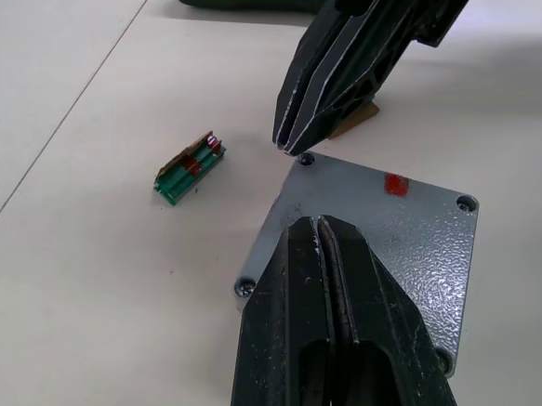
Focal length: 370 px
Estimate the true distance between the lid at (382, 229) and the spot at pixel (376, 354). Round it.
I'd say 3 inches.
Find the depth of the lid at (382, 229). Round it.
5 inches or so.
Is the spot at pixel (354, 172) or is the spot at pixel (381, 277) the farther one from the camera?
The spot at pixel (354, 172).
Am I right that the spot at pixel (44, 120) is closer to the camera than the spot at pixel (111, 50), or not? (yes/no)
Yes.
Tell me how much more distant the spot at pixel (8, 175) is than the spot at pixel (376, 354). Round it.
Approximately 7 inches.
